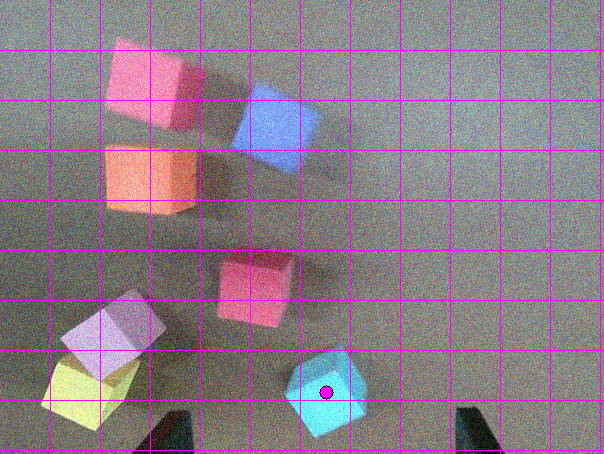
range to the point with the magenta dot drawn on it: 45.4 centimeters
